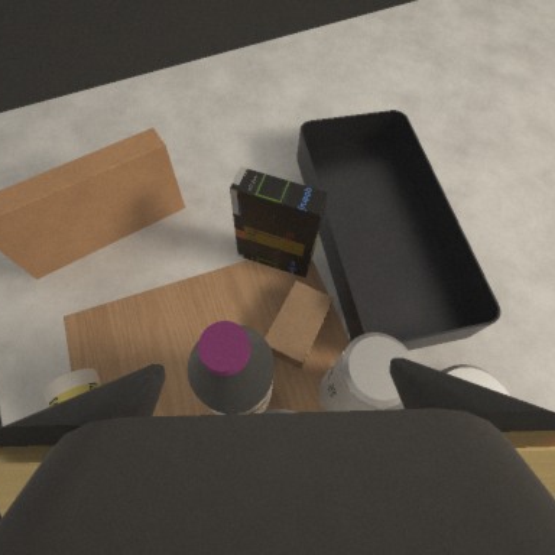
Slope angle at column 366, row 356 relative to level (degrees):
0
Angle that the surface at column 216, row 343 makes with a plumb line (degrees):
90
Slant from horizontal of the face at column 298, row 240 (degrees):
90
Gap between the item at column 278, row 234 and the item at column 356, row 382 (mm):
109
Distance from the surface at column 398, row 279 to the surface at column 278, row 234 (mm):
162
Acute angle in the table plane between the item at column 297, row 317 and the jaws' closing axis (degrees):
61
